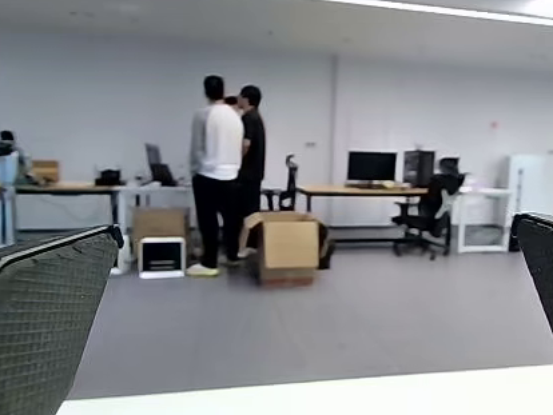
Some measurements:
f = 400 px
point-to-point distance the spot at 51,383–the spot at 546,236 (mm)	101
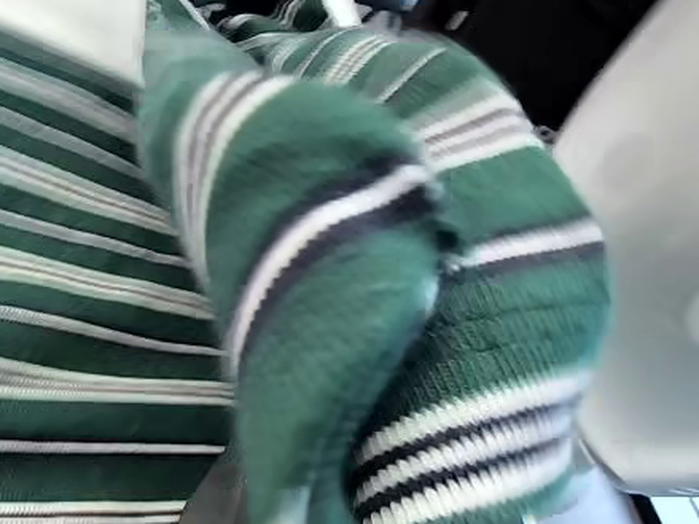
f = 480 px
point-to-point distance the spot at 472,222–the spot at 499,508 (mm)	34
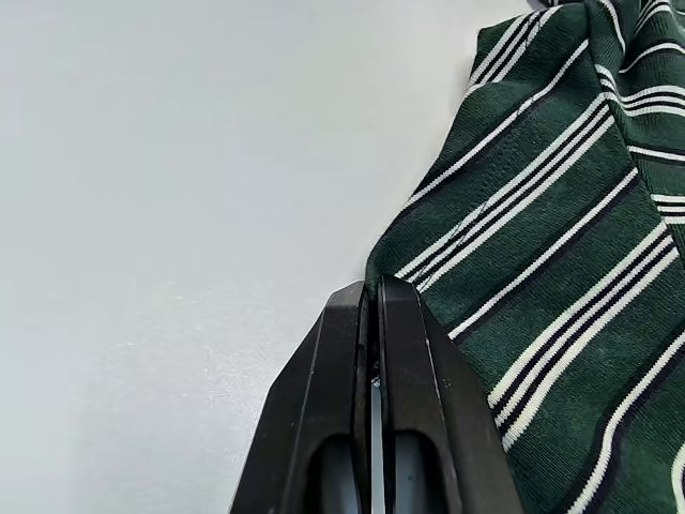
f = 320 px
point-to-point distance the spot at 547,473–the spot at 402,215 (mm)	82
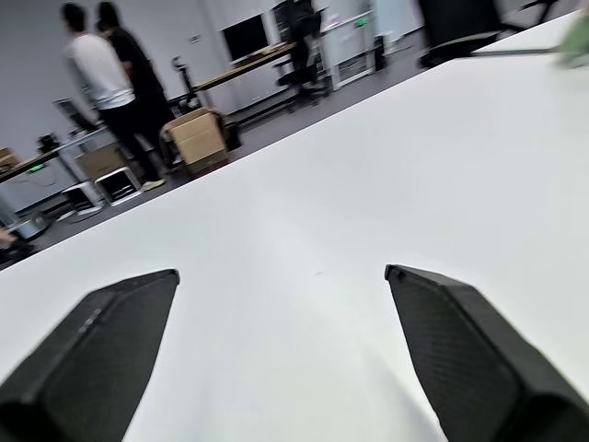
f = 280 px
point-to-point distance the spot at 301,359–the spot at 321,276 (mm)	63
